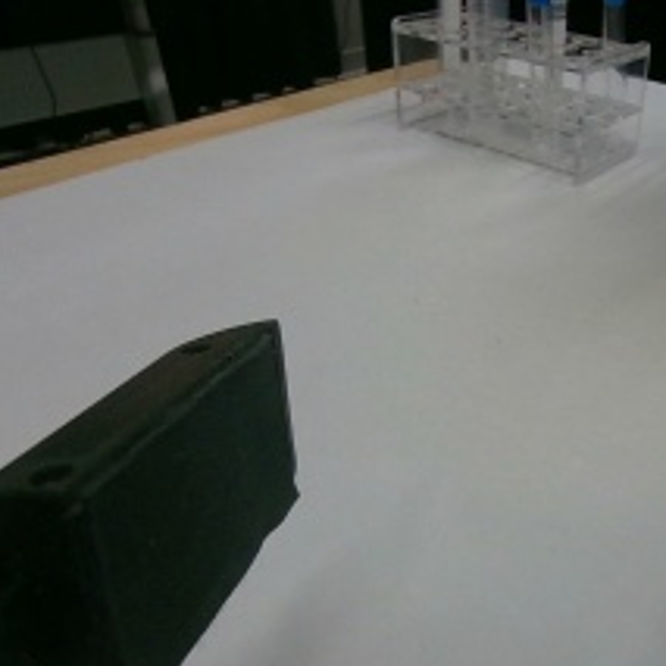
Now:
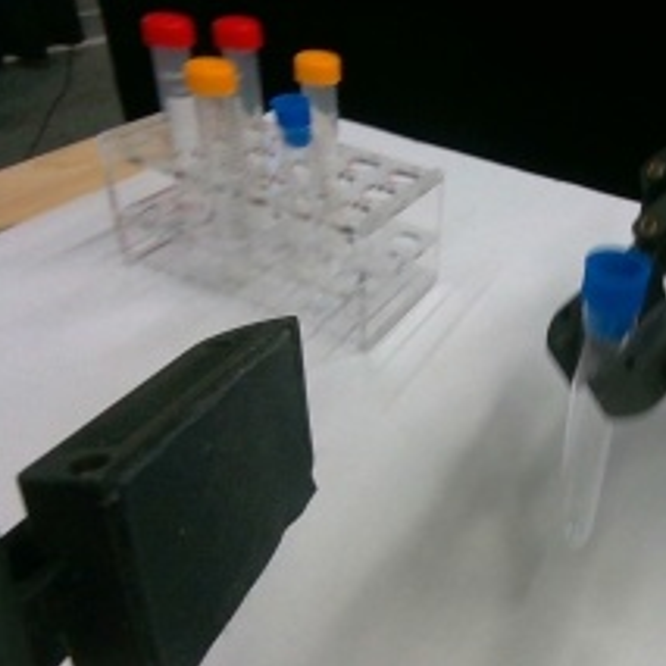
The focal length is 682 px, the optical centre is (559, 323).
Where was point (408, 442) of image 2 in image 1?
[610, 233]
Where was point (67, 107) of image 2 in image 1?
hidden
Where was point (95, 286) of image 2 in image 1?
[379, 137]
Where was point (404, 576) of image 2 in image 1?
[606, 299]
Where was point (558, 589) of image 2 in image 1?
out of view
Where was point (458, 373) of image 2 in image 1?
[653, 201]
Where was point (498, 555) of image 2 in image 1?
out of view
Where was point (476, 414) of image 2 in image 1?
out of view
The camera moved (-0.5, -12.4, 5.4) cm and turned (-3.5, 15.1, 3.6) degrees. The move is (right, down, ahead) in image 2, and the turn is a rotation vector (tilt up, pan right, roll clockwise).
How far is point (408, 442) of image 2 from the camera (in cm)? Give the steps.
Same point in image 1: (610, 233)
Lens distortion: small
Without the rotation = (610, 233) rotated by (3.5, -15.1, -3.6) degrees = (421, 191)
Parallax in y = 191 - 442 = -251 px
Pixels from centre = 191 - 323 = -132 px
Depth = (focal length × move down - pixels from centre × move ahead) / parallax = (682 × (-12.4) - (-132) × 5.4) / (-251) = (-8456.8 - (-712.8)) / (-251) = -7744 / (-251) = 30.9 cm
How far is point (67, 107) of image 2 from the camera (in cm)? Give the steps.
Same point in image 1: hidden, so can't triangulate
Estimated depth ≈ 186.6 cm
